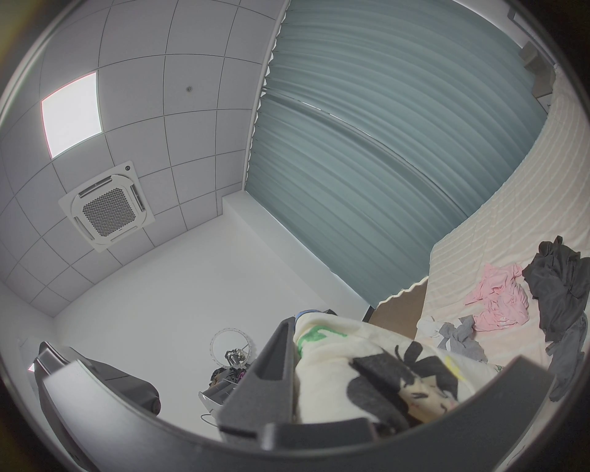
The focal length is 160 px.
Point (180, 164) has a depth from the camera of 1551 mm.
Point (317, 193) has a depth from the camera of 1874 mm.
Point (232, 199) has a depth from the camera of 2570 mm.
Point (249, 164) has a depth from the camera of 2391 mm.
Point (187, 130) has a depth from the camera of 1336 mm.
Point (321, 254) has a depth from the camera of 2302 mm.
